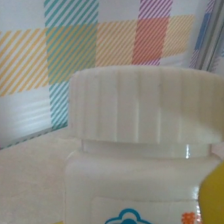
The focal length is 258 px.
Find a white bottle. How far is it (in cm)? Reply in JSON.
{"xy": [129, 192], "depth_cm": 4.8}
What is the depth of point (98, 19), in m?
0.399
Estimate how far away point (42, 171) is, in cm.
36.6
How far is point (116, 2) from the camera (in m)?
0.407
